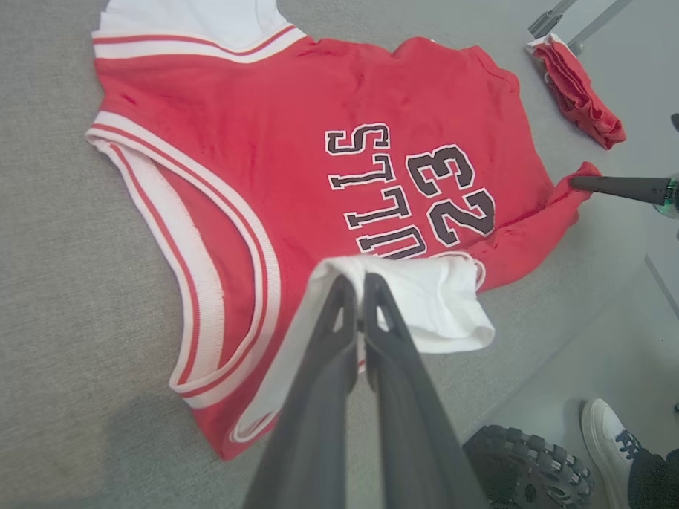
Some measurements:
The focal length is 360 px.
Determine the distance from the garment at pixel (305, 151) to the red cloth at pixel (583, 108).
Around 43.4 centimetres.
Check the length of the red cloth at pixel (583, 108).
19.0 centimetres, roughly.
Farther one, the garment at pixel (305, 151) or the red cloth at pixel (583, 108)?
I think the red cloth.
